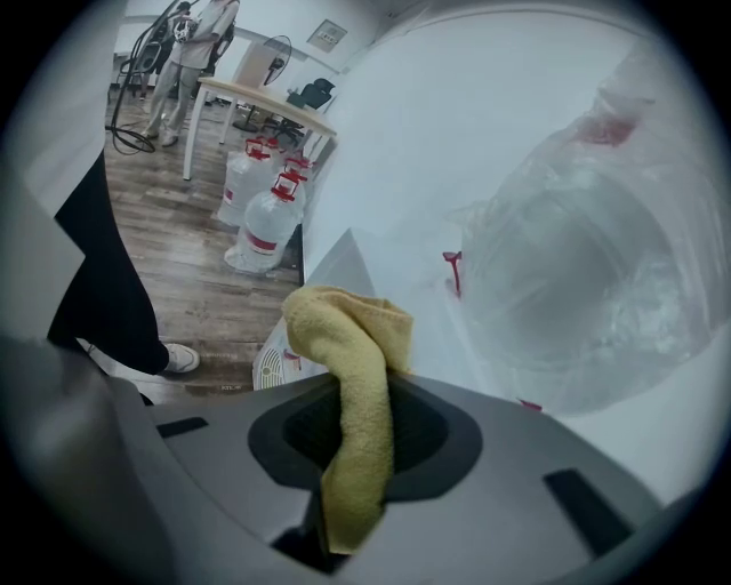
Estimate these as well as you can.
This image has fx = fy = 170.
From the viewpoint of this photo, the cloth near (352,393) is 8 cm away.
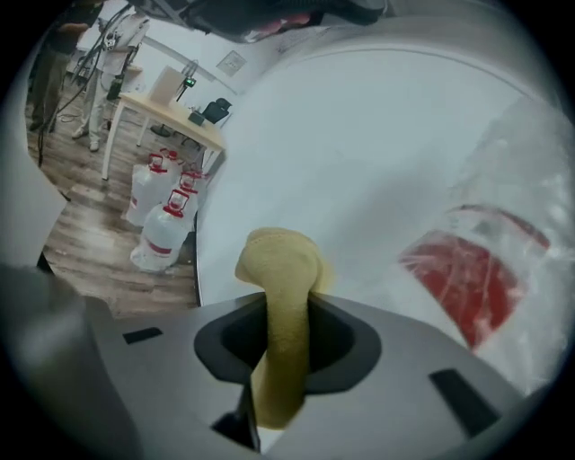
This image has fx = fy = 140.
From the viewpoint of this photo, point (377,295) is 26 cm away.
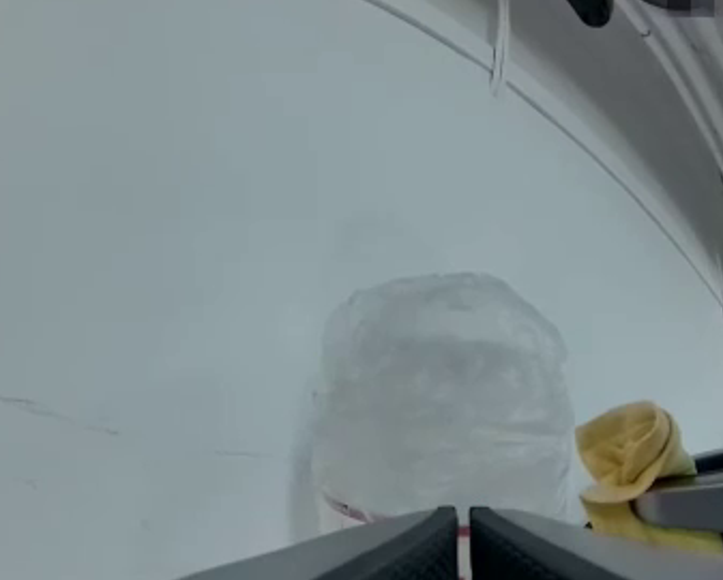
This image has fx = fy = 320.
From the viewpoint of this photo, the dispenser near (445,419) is 20 cm away.
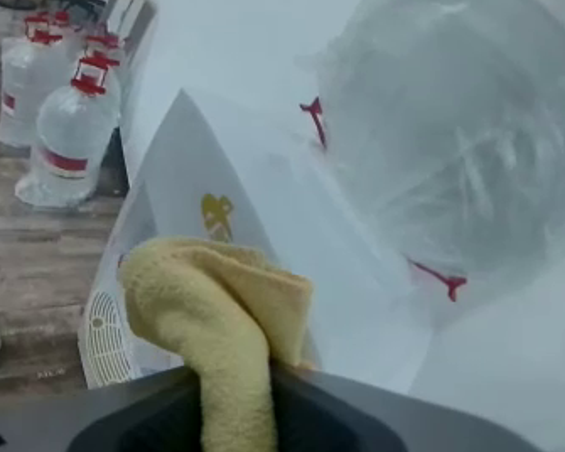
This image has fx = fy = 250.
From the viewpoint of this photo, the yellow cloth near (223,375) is 8 cm away.
